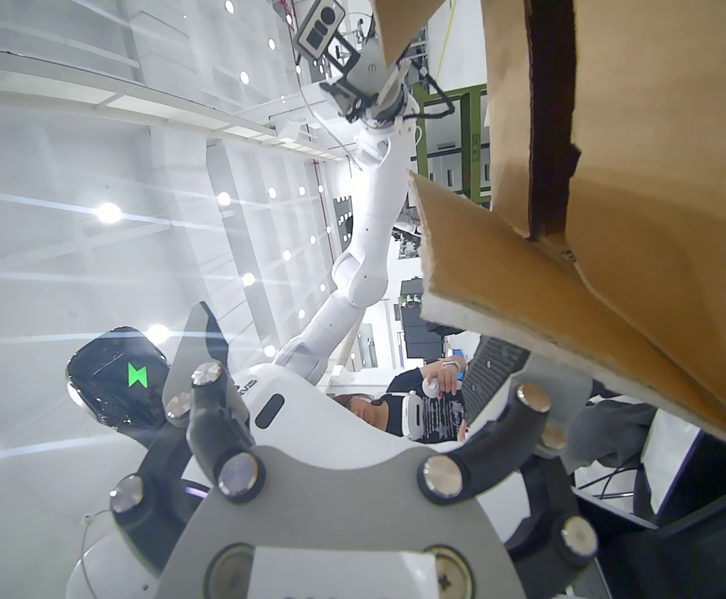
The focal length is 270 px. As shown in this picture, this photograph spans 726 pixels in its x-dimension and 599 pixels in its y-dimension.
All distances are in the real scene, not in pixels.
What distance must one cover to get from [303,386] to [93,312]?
14.117ft

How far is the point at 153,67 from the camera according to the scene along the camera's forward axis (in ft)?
12.414

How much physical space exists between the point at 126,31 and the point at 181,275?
3.549m

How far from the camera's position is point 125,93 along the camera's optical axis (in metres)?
3.353

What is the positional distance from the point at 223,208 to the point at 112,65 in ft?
8.272

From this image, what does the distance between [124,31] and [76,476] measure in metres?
5.687

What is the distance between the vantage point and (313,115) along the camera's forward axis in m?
5.762

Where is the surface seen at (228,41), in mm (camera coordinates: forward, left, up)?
(4938, 2386, 4789)

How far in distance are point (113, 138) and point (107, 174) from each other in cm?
57.3

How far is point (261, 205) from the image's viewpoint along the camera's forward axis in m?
5.898

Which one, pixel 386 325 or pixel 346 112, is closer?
pixel 346 112

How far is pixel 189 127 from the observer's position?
15.302 feet

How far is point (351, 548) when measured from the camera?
0.048m

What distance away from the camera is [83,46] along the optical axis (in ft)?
9.405

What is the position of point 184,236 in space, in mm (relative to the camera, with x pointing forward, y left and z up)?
(4509, 2827, 871)

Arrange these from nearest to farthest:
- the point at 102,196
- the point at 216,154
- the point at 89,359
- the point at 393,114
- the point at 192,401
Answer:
the point at 192,401
the point at 393,114
the point at 89,359
the point at 102,196
the point at 216,154

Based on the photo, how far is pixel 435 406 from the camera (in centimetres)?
108.4

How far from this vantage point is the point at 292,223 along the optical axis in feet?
22.099

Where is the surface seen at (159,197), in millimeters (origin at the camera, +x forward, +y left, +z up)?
(4213, 3055, 1445)

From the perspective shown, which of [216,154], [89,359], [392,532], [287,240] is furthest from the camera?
[287,240]

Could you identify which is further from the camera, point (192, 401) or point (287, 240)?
point (287, 240)

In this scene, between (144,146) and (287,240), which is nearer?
(144,146)

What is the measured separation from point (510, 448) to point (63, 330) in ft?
15.007
